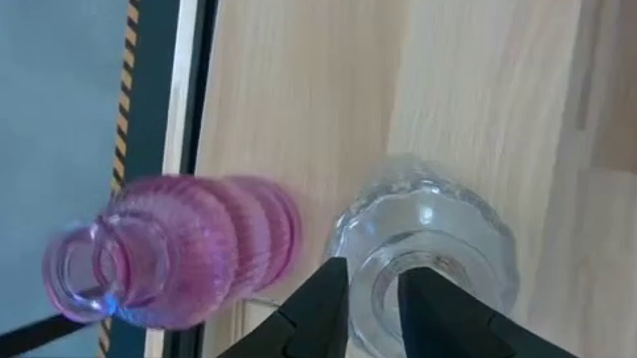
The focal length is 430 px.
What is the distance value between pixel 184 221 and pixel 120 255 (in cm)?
2.7

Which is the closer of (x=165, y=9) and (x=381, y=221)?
(x=381, y=221)

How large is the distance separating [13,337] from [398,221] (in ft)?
0.47

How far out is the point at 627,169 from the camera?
243mm

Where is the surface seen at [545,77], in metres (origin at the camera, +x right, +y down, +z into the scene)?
(0.116, -0.052, 0.215)

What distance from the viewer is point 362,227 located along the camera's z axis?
113 mm

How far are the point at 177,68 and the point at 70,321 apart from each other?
0.620ft

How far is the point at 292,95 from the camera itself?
244mm

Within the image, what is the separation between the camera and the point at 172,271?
5.69 inches

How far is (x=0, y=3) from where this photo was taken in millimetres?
1412

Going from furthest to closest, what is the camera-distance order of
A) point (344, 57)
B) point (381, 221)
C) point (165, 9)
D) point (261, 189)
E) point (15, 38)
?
point (15, 38) > point (165, 9) > point (344, 57) > point (261, 189) > point (381, 221)

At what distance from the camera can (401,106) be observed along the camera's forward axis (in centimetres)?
23.1

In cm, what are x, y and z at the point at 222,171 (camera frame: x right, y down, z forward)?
(-5.5, -0.4, 25.3)

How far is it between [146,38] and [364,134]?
1.23 metres

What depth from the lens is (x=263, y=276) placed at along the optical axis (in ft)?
0.66

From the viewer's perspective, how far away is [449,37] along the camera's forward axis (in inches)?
8.91

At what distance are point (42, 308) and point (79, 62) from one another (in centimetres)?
76.1

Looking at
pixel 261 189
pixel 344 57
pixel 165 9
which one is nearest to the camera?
pixel 261 189

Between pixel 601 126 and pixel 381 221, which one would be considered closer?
pixel 381 221

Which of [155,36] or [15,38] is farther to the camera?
[15,38]

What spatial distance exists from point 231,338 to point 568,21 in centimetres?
28.0

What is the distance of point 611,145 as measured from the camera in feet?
0.81

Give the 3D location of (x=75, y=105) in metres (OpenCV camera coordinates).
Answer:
(-0.731, -0.221, 1.335)
